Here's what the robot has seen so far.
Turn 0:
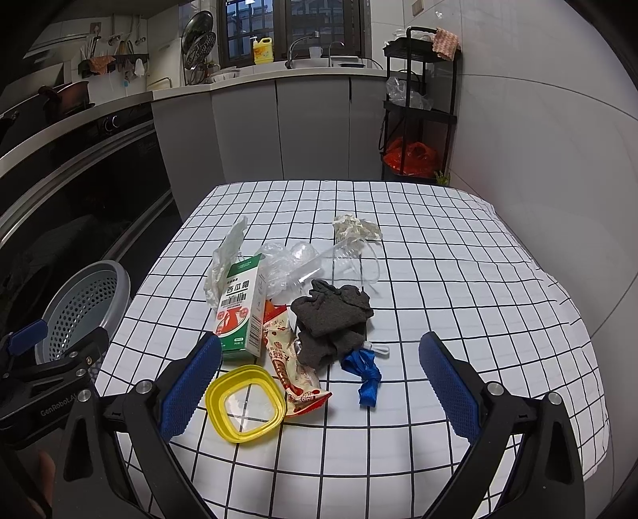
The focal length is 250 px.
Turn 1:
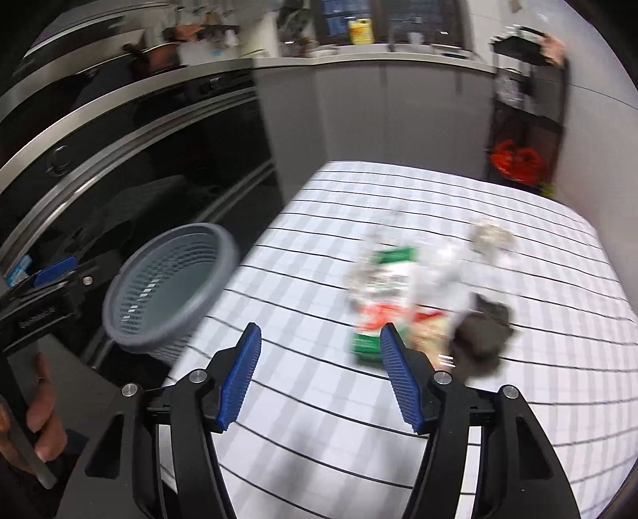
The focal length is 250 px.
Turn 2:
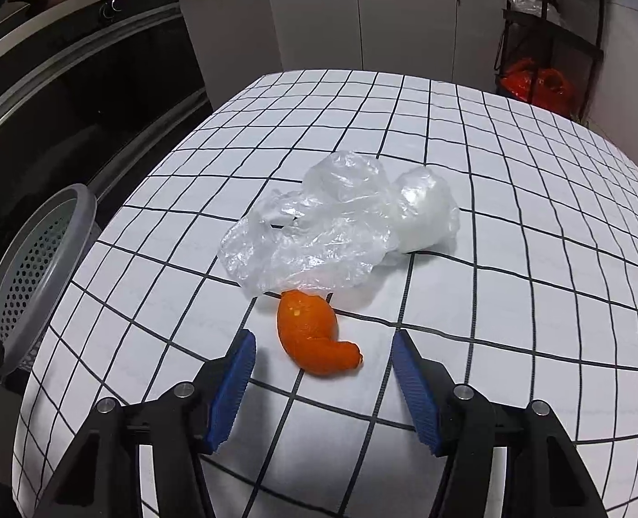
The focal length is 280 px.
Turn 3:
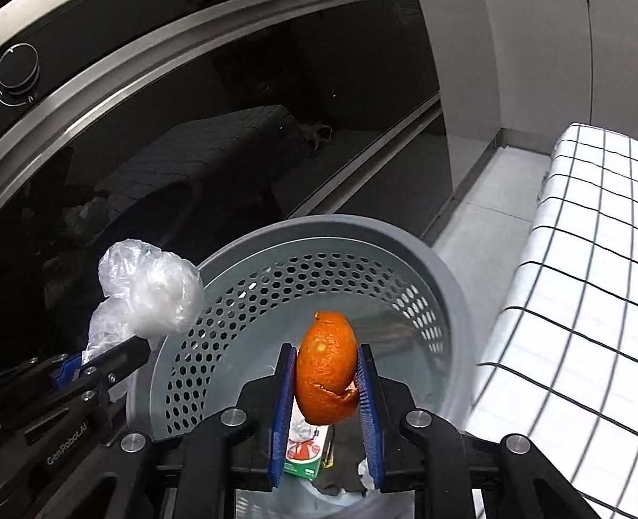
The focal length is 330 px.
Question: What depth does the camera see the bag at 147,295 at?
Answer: 17cm

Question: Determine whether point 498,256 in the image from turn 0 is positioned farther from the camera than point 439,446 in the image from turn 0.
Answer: Yes

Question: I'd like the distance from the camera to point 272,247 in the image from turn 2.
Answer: 14cm

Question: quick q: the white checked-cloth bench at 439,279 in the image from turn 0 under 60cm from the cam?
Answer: Yes

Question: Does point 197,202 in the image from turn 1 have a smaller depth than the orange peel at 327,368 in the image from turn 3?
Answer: No

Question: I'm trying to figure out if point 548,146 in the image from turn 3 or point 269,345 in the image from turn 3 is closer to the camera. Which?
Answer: Point 269,345 in the image from turn 3

